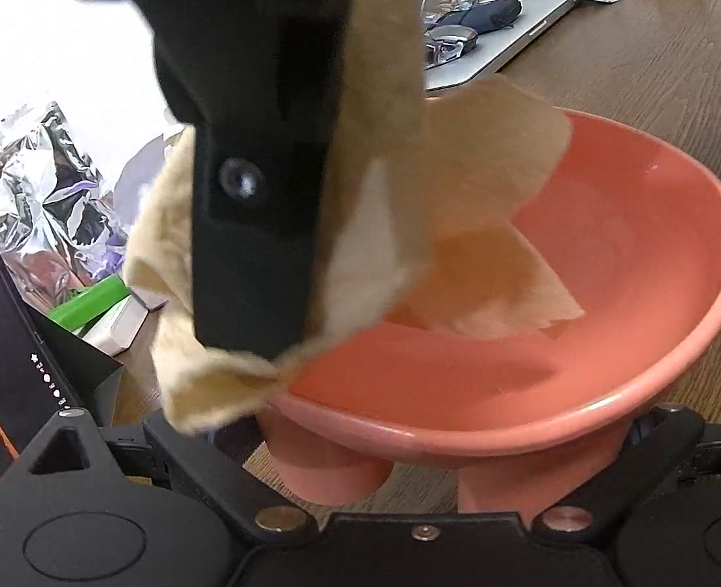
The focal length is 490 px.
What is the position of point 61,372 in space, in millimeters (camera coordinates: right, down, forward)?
(-255, 69, 355)

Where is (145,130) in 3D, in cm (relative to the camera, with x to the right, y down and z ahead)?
(-31.9, -22.7, 63.4)

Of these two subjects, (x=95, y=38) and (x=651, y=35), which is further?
(x=95, y=38)

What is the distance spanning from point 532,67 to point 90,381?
55.8 cm

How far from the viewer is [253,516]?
66 millimetres

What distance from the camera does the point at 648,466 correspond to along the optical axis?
68mm

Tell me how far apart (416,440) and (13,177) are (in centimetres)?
65.1

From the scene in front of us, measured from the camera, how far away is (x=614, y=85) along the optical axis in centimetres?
33.4

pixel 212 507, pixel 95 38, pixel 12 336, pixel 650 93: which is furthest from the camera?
pixel 95 38

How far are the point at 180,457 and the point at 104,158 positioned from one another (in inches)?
26.09

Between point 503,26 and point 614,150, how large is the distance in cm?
52.0

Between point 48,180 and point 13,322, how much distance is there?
27.4 centimetres

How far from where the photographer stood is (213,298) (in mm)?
69

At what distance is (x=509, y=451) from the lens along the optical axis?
0.237 feet

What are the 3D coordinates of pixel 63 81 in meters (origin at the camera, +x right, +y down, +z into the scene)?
(-0.437, -0.286, 0.556)

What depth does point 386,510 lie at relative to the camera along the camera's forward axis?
18.0 cm

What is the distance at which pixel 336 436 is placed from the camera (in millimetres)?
85

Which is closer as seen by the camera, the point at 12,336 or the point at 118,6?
the point at 12,336

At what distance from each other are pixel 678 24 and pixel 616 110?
19.7 centimetres

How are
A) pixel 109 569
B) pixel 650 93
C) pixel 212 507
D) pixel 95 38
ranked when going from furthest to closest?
1. pixel 95 38
2. pixel 650 93
3. pixel 212 507
4. pixel 109 569

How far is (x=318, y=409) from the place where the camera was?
85mm

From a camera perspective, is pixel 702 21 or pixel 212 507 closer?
pixel 212 507

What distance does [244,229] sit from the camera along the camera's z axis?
0.201ft
